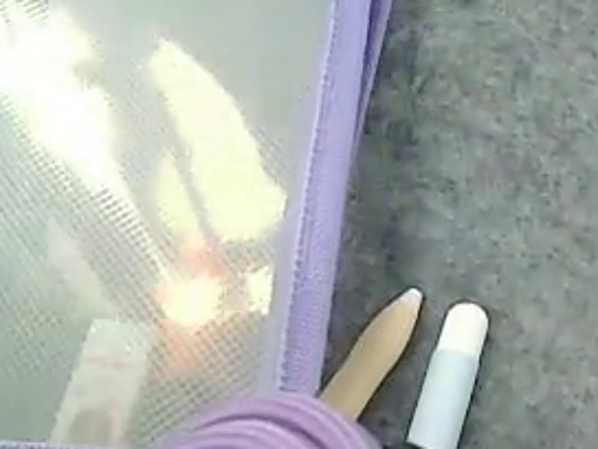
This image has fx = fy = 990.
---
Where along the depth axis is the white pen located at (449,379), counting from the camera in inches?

9.4

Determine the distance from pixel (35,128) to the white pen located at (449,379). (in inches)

5.1

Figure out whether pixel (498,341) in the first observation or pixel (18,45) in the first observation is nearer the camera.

pixel (498,341) in the first observation

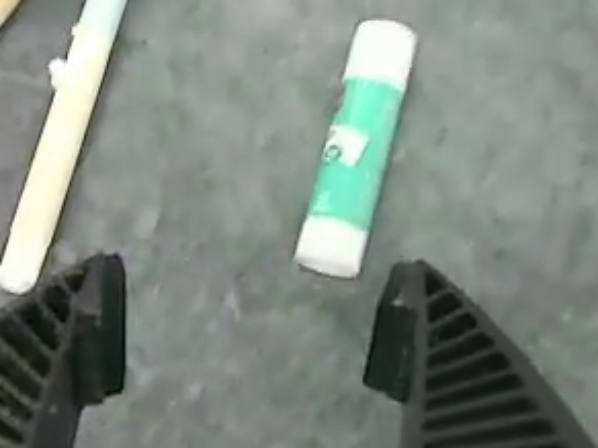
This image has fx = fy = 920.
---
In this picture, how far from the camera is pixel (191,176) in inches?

11.2

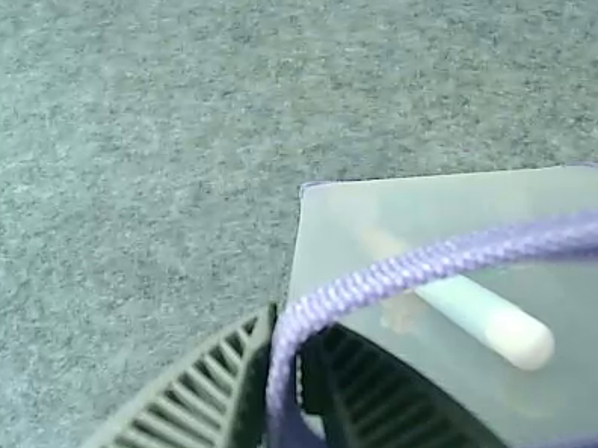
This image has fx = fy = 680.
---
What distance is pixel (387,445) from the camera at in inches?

3.8

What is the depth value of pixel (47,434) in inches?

11.3

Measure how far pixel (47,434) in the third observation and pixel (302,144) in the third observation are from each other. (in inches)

6.7

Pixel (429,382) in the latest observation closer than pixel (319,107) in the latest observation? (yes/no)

Yes.

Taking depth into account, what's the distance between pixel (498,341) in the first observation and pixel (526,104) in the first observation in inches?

3.0

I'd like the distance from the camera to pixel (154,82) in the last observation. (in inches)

14.4

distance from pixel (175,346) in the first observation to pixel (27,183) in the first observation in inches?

2.4

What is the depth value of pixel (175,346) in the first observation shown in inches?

9.9

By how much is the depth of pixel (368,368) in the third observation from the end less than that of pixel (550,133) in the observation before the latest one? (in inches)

3.2

